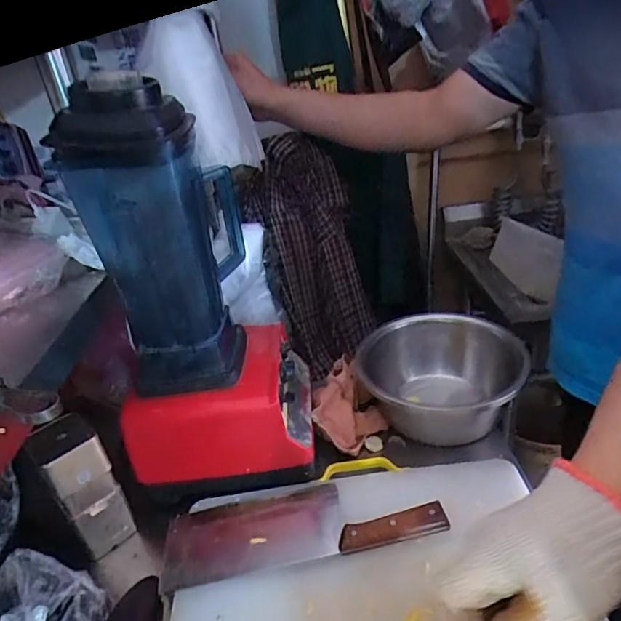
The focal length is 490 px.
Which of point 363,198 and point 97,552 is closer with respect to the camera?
point 97,552

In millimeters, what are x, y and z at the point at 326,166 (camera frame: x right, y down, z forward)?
(34, -312, 1057)

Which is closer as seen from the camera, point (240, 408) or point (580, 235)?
point (240, 408)

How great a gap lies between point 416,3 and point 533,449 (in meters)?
1.047

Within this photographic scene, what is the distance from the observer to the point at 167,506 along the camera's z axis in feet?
2.105

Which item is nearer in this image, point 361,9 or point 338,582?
point 338,582

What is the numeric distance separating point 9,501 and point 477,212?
1.196m

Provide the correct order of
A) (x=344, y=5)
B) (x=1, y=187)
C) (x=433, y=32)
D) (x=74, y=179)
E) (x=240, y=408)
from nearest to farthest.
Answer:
(x=74, y=179)
(x=240, y=408)
(x=1, y=187)
(x=344, y=5)
(x=433, y=32)

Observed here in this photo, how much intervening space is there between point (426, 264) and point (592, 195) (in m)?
0.704

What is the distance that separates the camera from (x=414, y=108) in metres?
0.786

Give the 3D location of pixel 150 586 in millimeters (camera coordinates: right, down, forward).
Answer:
(-174, 300, 529)

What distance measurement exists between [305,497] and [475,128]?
75.1cm

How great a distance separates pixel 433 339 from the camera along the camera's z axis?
2.634ft

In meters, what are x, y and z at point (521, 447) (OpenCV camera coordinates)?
(0.513, 0.333, 1.181)

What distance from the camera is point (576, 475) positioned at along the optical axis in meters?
0.296

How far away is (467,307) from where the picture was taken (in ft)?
4.396

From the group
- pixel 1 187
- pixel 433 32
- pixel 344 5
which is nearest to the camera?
pixel 1 187

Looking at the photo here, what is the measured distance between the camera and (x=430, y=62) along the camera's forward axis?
1.185 meters

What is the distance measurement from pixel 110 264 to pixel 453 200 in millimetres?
1001

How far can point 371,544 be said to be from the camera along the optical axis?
1.693 feet

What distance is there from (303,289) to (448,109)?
0.482 m

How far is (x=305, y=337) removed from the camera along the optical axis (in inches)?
43.81

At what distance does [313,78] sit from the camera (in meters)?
0.981
